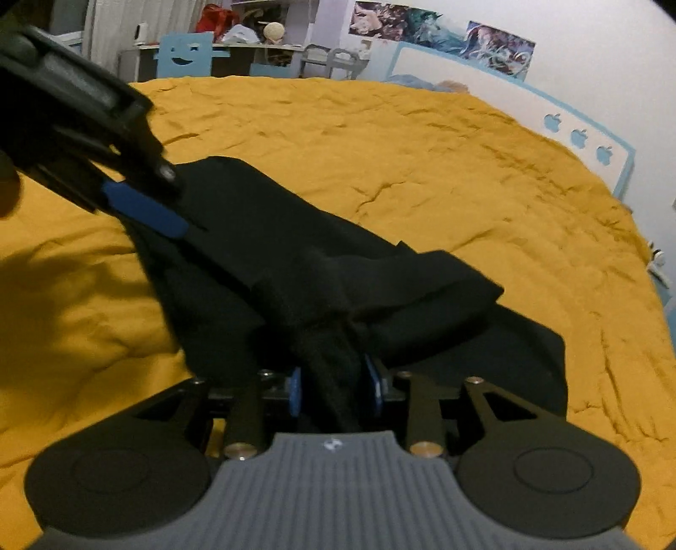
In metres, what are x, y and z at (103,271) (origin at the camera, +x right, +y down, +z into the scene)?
(-0.165, -0.008, 0.182)

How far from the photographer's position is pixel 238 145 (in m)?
0.442

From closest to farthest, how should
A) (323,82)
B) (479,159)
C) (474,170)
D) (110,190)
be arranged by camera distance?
(110,190), (474,170), (479,159), (323,82)

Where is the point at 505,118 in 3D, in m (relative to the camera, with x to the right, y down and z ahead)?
(0.789, -0.759, 1.170)

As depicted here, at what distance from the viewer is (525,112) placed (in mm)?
1357

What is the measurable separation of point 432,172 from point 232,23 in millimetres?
2942

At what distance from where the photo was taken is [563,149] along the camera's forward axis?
42.83 inches

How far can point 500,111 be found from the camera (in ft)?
3.934

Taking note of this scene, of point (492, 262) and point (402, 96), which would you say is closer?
point (492, 262)

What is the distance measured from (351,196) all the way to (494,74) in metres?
1.786

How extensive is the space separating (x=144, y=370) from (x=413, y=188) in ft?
1.325

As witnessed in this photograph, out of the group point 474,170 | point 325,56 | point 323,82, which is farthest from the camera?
point 325,56

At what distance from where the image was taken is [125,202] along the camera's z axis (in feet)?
0.443

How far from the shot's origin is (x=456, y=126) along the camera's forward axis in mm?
1106

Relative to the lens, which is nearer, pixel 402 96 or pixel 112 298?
pixel 112 298

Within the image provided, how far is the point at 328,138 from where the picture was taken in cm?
56.5

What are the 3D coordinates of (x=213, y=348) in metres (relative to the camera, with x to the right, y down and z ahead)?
(-0.057, 0.031, 0.138)

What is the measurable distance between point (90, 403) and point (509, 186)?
833 mm

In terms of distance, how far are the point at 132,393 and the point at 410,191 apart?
1.324 ft

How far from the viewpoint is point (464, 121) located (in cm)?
114.5

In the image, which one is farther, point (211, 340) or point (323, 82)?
point (323, 82)

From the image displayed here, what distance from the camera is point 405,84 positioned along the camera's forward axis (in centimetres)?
132.6

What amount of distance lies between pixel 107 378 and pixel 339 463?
0.475ft
